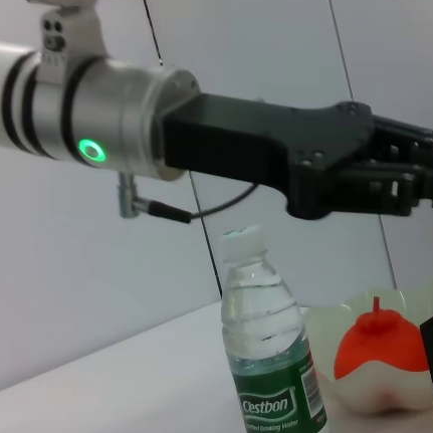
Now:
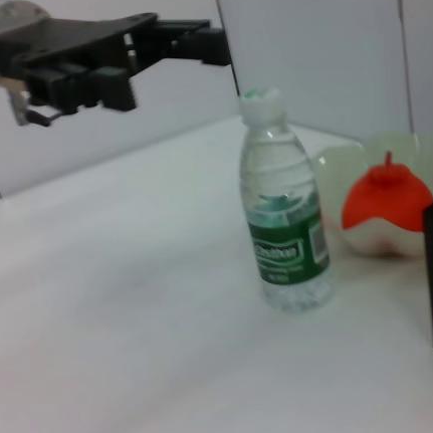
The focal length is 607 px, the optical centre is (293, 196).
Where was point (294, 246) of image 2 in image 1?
[286, 396]
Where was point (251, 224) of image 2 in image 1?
[237, 375]
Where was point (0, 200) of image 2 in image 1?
out of view
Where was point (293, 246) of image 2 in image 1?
[285, 396]
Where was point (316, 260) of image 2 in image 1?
[312, 414]
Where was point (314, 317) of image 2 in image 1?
out of view
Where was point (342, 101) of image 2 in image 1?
[322, 272]
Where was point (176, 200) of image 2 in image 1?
[154, 387]
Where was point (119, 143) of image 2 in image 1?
[93, 340]
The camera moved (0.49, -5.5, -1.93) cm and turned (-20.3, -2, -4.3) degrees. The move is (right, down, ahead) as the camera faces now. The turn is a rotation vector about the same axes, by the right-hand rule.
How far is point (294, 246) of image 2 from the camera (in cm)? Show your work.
Match in image 1: (286, 396)
Lens distortion: small
Corrected for the turn = (286, 396) rotated by (20.3, 2, 4.3) degrees = (301, 174)
Disparity in y = 174 - 246 = -72 px
Pixels from centre = 174 - 196 = -22 px
Depth = (focal length × move down - pixels from centre × move ahead) / disparity = (607 × (-5.5) - (-22) × (-1.93)) / (-72) = (-3338.5 - 42.46) / (-72) = -3380.96 / (-72) = 47.0 cm
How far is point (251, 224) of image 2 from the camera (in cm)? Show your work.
Match in image 1: (237, 375)
Lens distortion: small
Corrected for the turn = (237, 375) rotated by (20.3, 2, 4.3) degrees = (255, 151)
Disparity in y = 151 - 224 = -73 px
Pixels from centre = 151 - 196 = -45 px
Depth = (focal length × move down - pixels from centre × move ahead) / disparity = (607 × (-5.5) - (-45) × (-1.93)) / (-73) = (-3338.5 - 86.85) / (-73) = -3425.35 / (-73) = 46.9 cm
